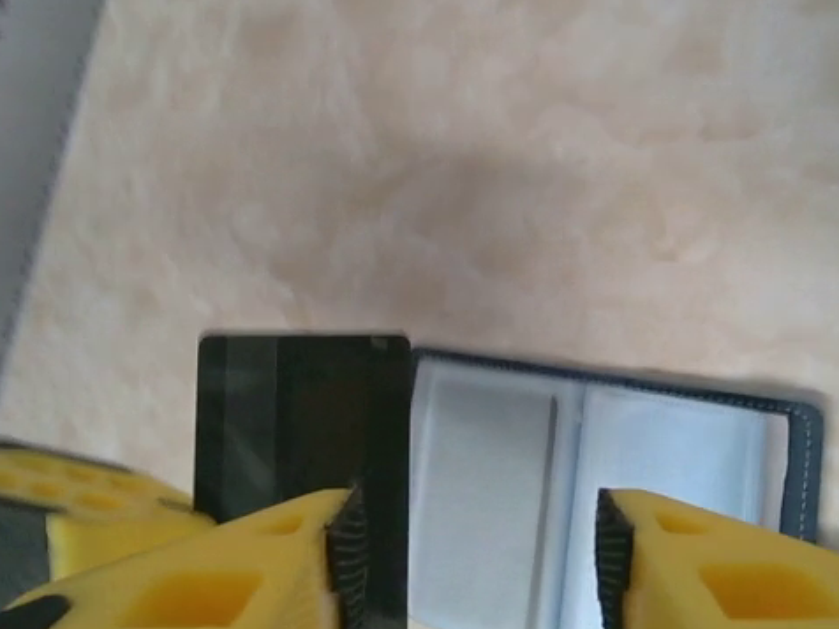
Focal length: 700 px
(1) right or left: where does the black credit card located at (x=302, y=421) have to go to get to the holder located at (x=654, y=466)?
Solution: Right.
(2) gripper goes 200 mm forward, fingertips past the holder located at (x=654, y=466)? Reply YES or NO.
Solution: YES.
